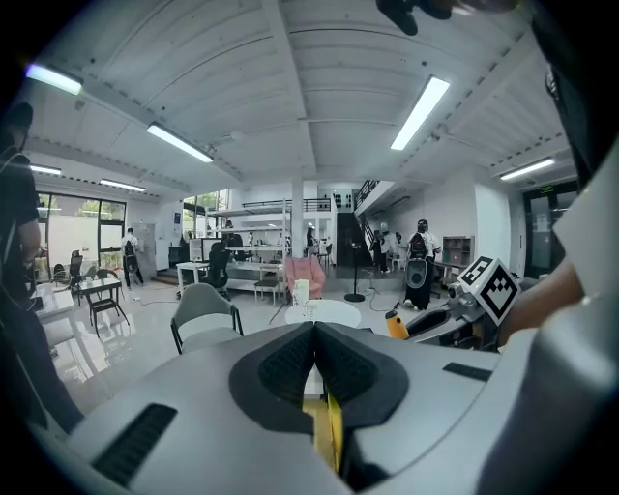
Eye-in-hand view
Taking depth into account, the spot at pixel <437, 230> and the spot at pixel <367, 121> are 3.2 meters apart.
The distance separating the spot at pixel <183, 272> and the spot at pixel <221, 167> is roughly 2.6 meters.
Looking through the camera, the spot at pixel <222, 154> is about 2.3 meters away.
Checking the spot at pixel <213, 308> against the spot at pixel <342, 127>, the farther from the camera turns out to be the spot at pixel <342, 127>.
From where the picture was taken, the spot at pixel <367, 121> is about 1.6 meters away.
